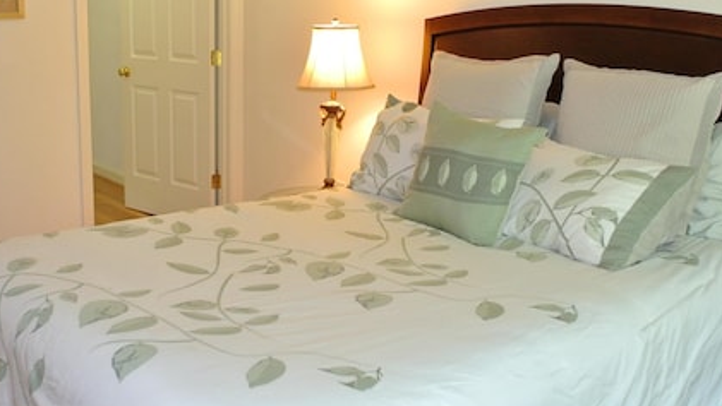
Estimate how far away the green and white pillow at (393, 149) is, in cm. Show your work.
Edges: (407, 101), (375, 196)
True size: about 37.5 cm
Apparent size = sqrt((407 - 375)^2 + (196 - 101)^2) = 100 px
Focal length: about 830 px
Depth = focal length * true size / apparent size = 830 * 37.5 / 100 = 311.2 cm
